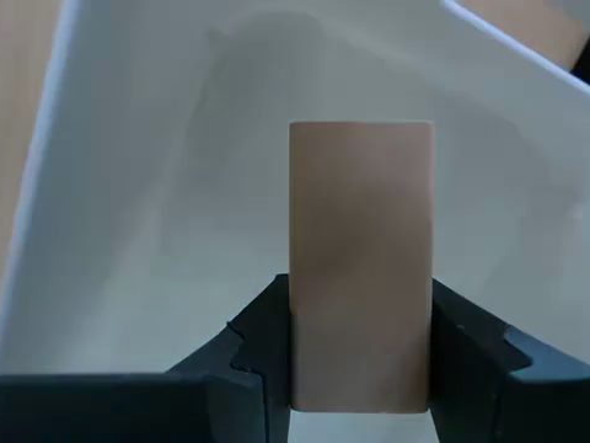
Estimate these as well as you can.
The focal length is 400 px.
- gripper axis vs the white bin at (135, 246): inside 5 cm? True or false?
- False
